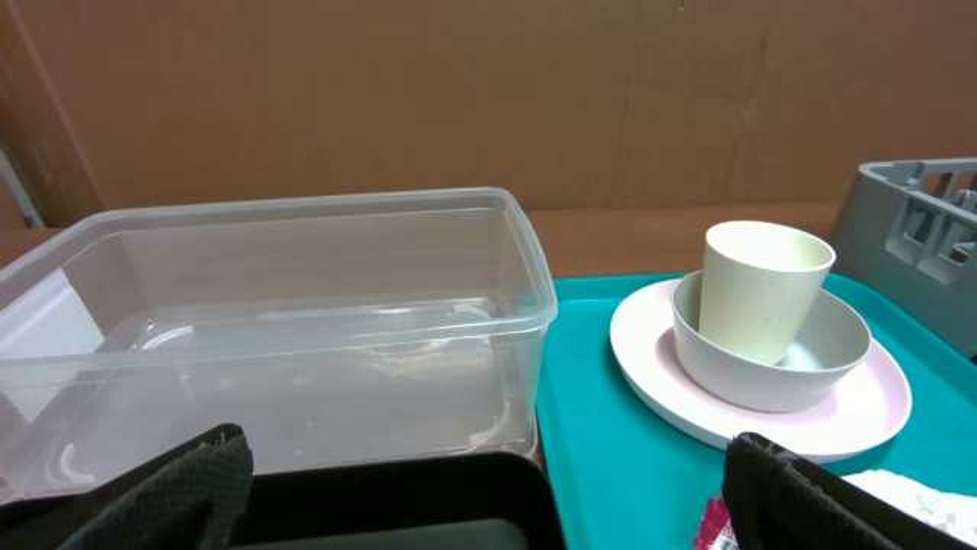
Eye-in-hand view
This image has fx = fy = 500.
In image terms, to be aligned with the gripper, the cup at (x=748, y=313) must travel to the left.
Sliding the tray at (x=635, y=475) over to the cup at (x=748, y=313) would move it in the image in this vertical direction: up.
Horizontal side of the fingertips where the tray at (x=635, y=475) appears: right
